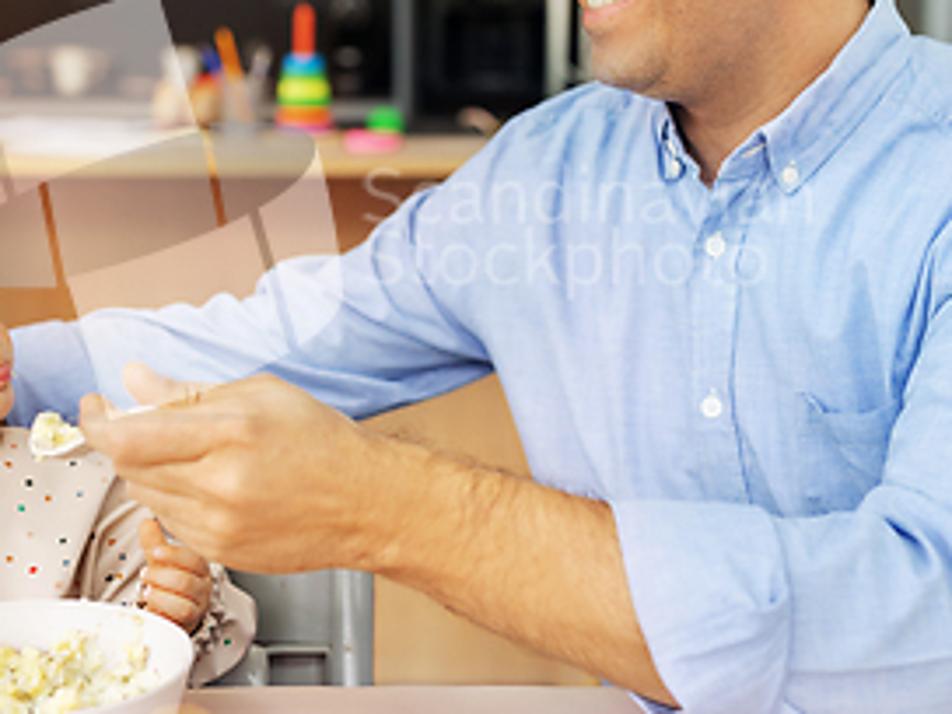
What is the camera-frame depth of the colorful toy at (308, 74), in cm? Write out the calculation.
Opposite edges: (304, 2), (304, 130)
True size across the view ~ 27.9 cm
Apparent size = 130 - 2 = 128 px
Focal length ~ 1370 px
Depth = focal length * true size / apparent size = 1370 * 27.9 / 128 = 298.6 cm
